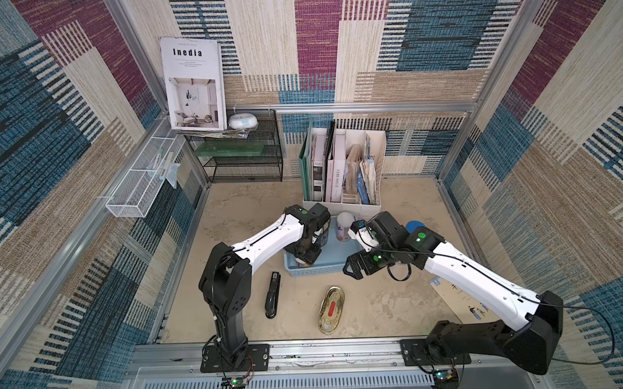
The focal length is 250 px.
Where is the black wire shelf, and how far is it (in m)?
(249, 148), 1.048 m
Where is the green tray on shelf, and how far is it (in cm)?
(239, 148), 104.1 cm
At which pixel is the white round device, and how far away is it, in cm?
(240, 121), 86.9 cm
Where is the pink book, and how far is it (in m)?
(335, 175), 0.977 m
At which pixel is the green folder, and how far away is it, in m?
(305, 158), 0.867 m
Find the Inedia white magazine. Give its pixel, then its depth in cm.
(193, 68), 77.4 cm
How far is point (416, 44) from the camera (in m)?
0.806
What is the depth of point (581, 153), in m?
0.606
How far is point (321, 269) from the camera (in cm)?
88.2
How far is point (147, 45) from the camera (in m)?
0.793
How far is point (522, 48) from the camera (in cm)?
77.7
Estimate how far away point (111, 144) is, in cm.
69.6
